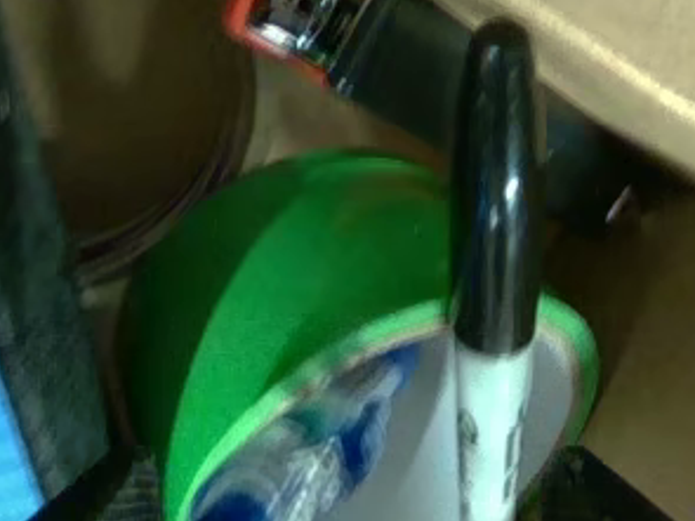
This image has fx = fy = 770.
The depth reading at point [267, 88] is 0.150 m.
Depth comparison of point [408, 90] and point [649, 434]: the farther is point [649, 434].
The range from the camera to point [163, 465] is 0.129 m.
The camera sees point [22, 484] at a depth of 0.108 m.
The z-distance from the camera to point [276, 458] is 0.134 m.
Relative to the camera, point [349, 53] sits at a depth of 0.109 m.
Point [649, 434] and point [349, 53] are 0.098 m apart.
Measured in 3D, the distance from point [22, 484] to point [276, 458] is 0.042 m.
